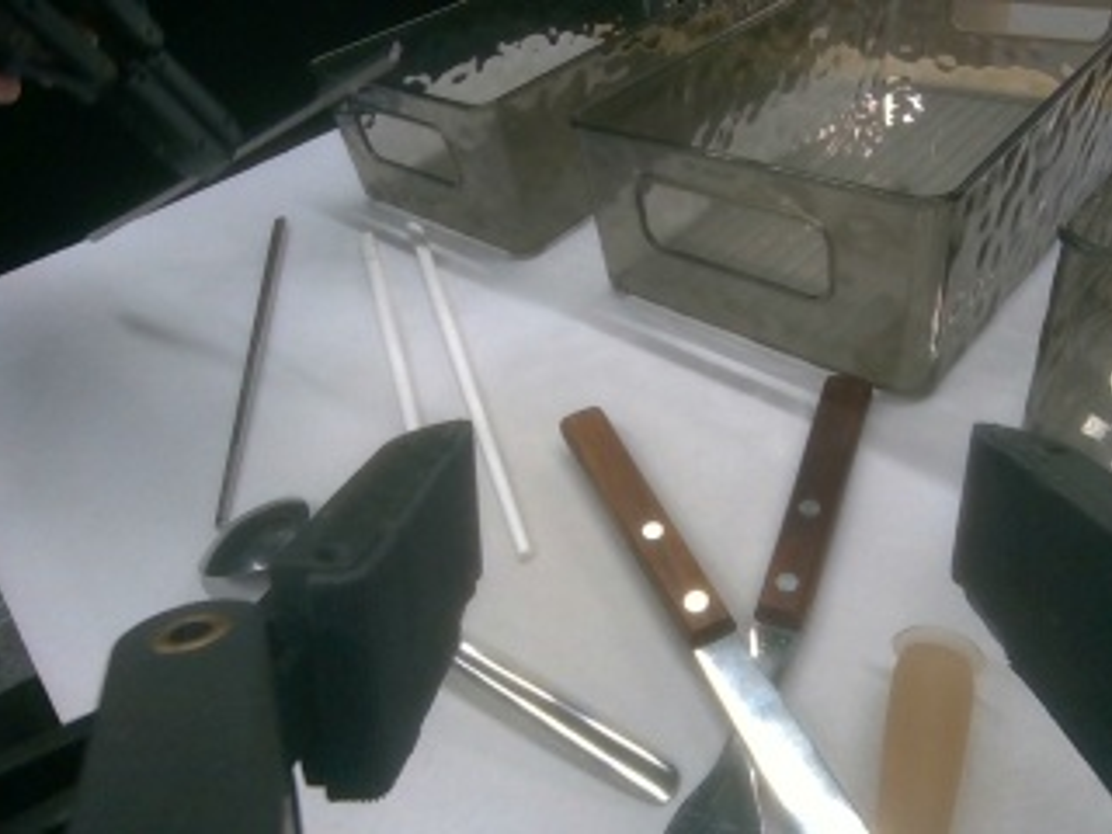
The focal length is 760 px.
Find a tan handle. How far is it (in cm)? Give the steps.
Location: (933, 682)
Edges: (887, 733), (963, 743)
Apparent size = √((963 − 887)² + (743 − 733)²) = 77 px
Physical size ≈ 1.6 cm
Distance = focal length × physical size ÷ apparent size = 760 × 1.6 ÷ 77 = 15.8 cm
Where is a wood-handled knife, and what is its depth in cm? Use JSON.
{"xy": [804, 790], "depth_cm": 16.7}
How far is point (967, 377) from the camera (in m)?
0.264
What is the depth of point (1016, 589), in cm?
8.8
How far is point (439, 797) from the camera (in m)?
0.184
